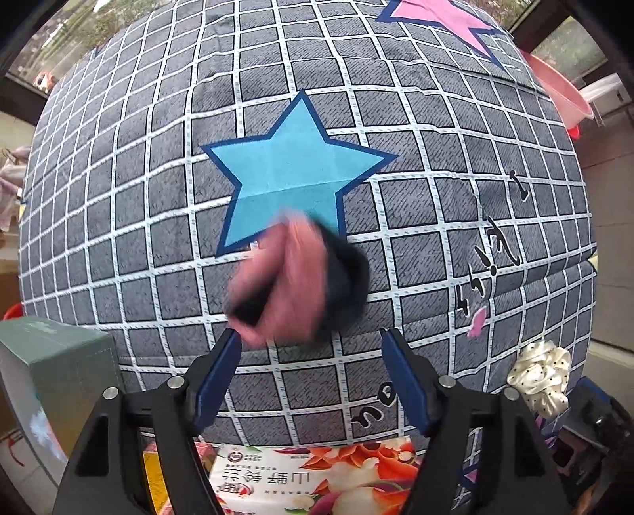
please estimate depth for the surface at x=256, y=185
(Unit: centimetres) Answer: About 17.6cm from the camera.
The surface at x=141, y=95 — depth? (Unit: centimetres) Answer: About 17.7cm from the camera.
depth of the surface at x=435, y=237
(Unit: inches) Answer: About 6.7in from the camera.
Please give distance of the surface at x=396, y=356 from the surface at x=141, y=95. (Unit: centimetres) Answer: Estimated: 34.8cm.
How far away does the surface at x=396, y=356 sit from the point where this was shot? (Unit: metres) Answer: About 0.088m.
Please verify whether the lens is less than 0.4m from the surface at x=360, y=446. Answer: Yes.
